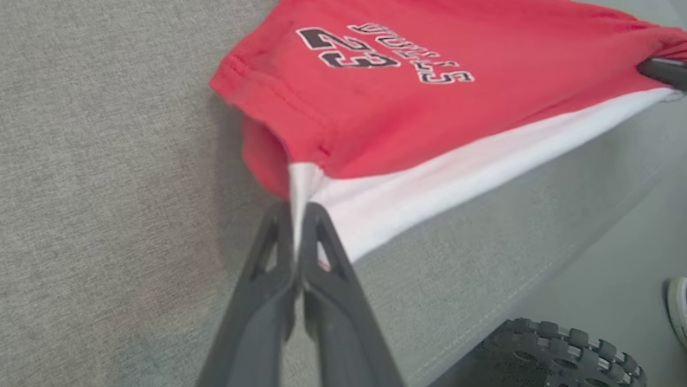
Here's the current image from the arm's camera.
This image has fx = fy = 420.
**Question:** How far is the spot at (182, 213) from me, looking through this camera?
A. 29.9 cm B. 46.3 cm C. 12.4 cm D. 19.3 cm
**Answer:** D

**Question:** Would the garment at (447, 1) be more than 50 cm from the camera in this shot?
A. No B. Yes
**Answer:** A

**Question:** Estimate depth: the spot at (104, 355).
A. 29.7 cm B. 16.5 cm
**Answer:** B

